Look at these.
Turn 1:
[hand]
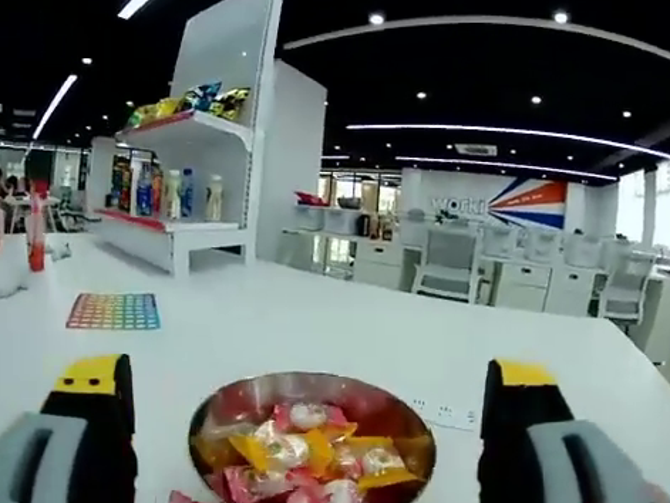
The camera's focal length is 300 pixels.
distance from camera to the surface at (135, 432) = 24.1 cm
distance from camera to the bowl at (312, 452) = 21.6 cm
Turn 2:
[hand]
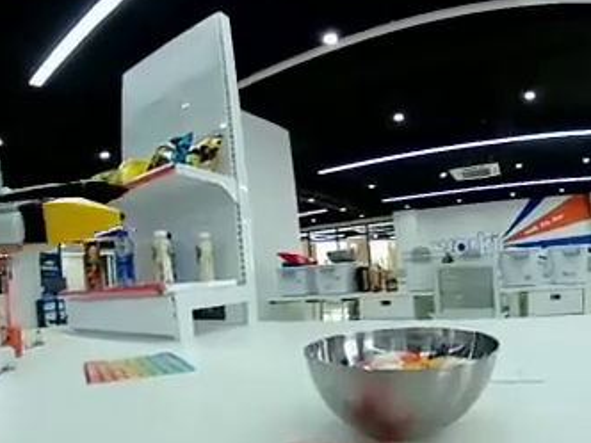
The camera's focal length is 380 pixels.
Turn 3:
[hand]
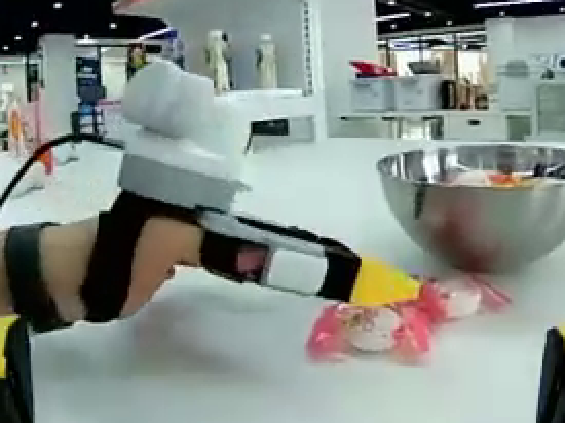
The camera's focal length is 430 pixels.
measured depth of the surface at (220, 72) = 113.7 cm
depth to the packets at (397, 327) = 24.9 cm
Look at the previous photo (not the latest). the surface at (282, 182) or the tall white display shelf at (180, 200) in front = the tall white display shelf at (180, 200)
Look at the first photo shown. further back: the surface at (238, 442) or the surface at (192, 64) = the surface at (192, 64)
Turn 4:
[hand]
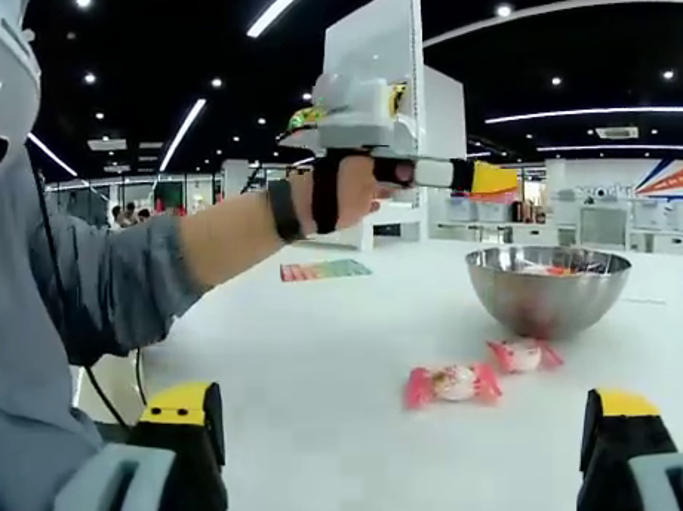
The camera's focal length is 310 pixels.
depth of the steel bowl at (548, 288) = 22.6 cm
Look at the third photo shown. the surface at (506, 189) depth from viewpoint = 25.0 cm
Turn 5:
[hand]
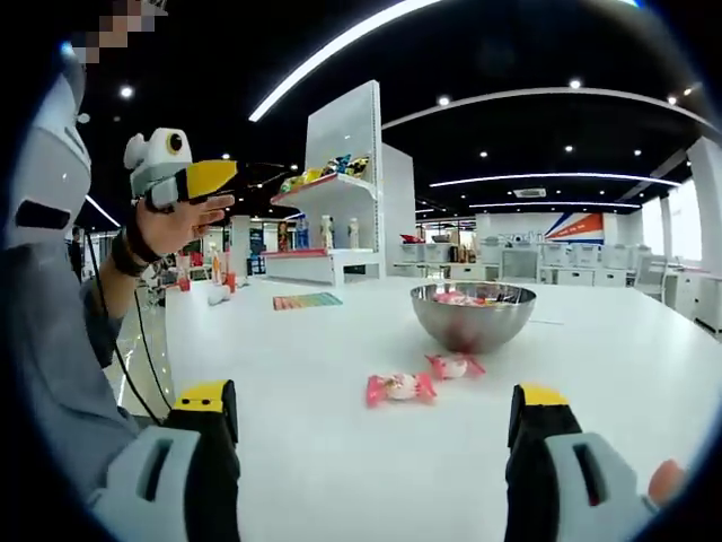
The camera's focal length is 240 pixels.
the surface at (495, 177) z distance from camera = 448.5 cm
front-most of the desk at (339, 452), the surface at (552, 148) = the desk at (339, 452)
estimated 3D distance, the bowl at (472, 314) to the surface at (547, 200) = 731.6 cm
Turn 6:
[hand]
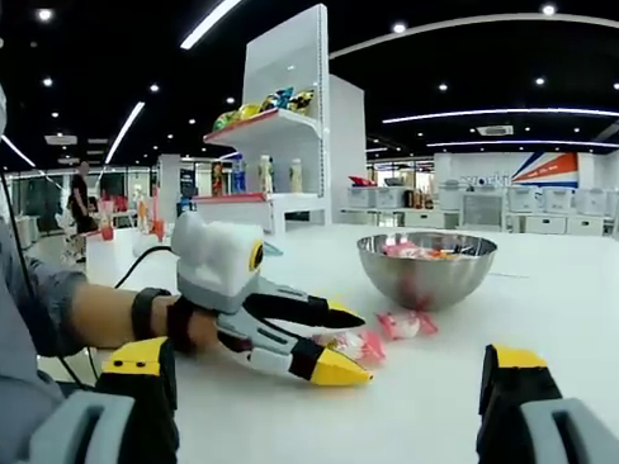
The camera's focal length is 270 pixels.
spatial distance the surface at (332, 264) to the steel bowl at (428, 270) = 34.9 cm
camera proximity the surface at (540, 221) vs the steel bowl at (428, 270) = the steel bowl at (428, 270)
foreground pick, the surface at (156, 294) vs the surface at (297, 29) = the surface at (156, 294)
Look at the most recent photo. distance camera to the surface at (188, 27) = 211.0 cm
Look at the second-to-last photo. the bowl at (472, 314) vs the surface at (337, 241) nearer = the bowl at (472, 314)
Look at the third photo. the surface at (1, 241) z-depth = 19.9 cm
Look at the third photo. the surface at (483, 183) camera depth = 37.2 cm
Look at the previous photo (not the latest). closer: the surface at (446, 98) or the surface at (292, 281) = the surface at (292, 281)
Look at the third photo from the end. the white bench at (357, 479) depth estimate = 14.9 cm
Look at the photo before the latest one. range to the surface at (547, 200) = 521.9 cm
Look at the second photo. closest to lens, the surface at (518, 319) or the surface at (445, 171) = the surface at (518, 319)
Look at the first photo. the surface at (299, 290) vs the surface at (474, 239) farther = the surface at (474, 239)
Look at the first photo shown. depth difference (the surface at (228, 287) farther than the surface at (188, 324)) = 27.9 cm
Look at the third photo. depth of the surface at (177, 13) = 143.2 cm
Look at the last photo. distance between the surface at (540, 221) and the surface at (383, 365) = 232.1 cm
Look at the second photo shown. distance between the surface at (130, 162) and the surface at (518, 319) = 142.7 cm
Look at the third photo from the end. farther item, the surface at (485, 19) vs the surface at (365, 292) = the surface at (485, 19)
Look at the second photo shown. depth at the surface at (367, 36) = 277.1 cm
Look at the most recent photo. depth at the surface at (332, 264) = 60.6 cm
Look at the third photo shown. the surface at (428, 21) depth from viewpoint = 546.7 cm
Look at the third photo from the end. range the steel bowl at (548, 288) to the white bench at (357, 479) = 21.6 cm
